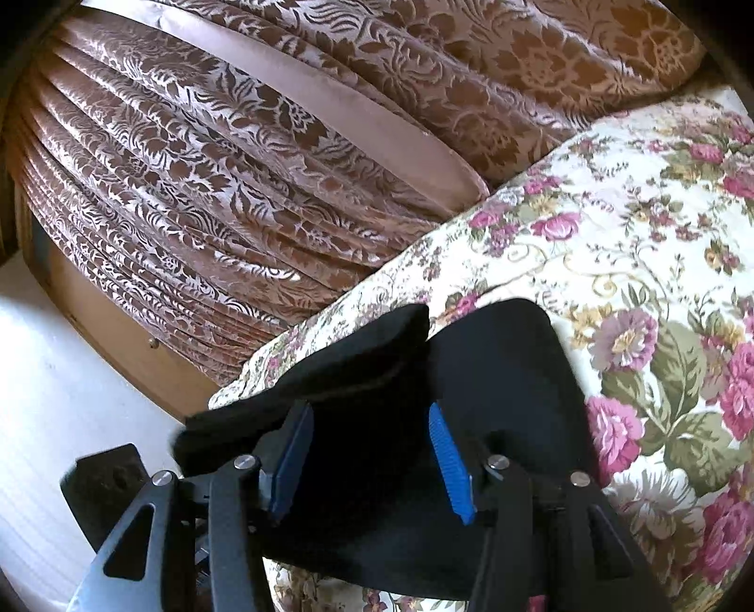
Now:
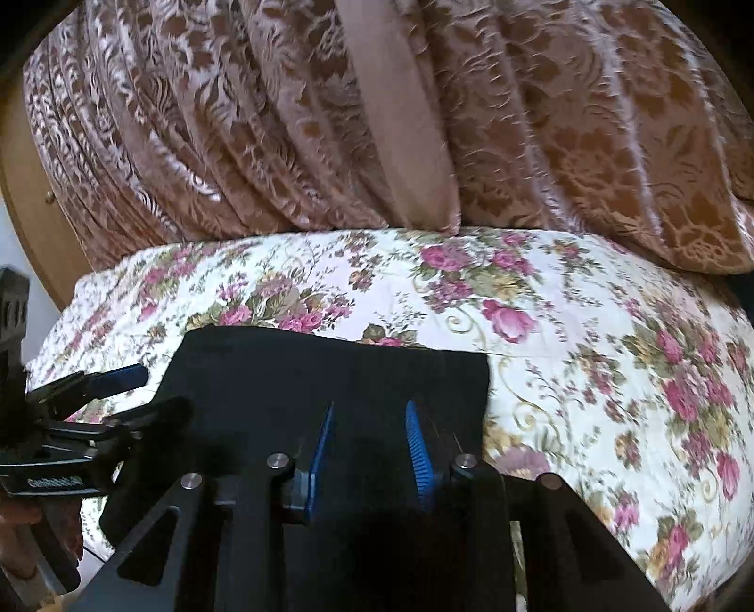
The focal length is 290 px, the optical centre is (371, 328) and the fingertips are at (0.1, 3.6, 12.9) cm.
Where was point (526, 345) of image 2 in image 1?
[580, 234]
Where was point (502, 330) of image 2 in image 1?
[554, 236]
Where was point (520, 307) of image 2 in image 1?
[562, 211]
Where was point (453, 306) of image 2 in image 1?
[508, 244]
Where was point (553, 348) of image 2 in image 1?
[605, 222]
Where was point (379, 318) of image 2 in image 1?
[454, 288]
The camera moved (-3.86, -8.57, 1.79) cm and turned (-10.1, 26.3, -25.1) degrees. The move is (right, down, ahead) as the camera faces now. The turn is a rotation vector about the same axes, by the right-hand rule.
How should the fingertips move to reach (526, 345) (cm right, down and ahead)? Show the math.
Match in image 1: (580, 234)
Lens distortion: large, but it has little effect on this depth
Without the rotation = (580, 234) rotated by (10.1, -26.3, 25.1) degrees = (452, 259)
Shift in y = 259 - 345 = -86 px
Pixels from centre = 259 - 328 = -69 px
Depth = (focal length * move down - pixels from centre * move ahead) / shift = (290 * (-8.57) - (-69) * 1.79) / (-86) = (-2485.3 - (-123.51)) / (-86) = -2361.79 / (-86) = 27.5 cm
Right of the camera ≈ 16.3 cm
Down from the camera ≈ 1.8 cm
Offset = (right, down, depth) - fingertips = (16.3, 1.8, 27.5) - (0.1, 3.6, 12.9) = (16.2, -1.8, 14.6) cm
Between the fingers? no
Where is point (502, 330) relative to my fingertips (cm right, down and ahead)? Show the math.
Match in image 1: (554, 236)
Lens distortion: large, but it has little effect on this depth
Without the rotation = (554, 236) rotated by (10.1, -26.3, 25.1) degrees = (436, 250)
Shift in y = 250 - 330 = -80 px
Pixels from centre = 250 - 328 = -78 px
Depth = (focal length * move down - pixels from centre * move ahead) / shift = (290 * (-8.57) - (-78) * 1.79) / (-80) = (-2485.3 - (-139.62)) / (-80) = -2345.68 / (-80) = 29.3 cm
Right of the camera ≈ 14.3 cm
Down from the camera ≈ 0.3 cm
Offset = (right, down, depth) - fingertips = (14.3, 0.3, 29.3) - (0.1, 3.6, 12.9) = (14.2, -3.3, 16.4) cm
Between the fingers? no
